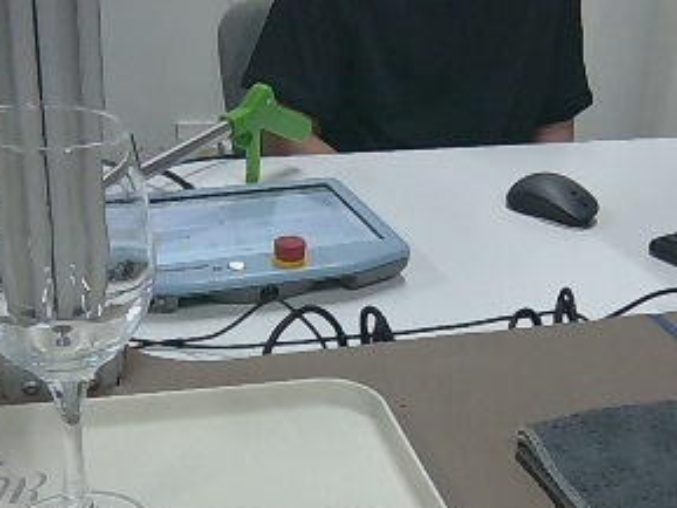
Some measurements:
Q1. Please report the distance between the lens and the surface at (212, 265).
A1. 1.015 m

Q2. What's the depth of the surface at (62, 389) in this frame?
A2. 0.455 m

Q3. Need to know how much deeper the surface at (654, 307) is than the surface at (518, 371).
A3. 0.354 m

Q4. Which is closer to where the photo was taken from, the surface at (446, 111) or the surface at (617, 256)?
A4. The surface at (617, 256)

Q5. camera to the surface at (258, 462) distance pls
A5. 0.564 m

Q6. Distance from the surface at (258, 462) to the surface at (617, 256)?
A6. 0.682 m

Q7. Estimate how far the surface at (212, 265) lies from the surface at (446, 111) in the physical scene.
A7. 0.634 m

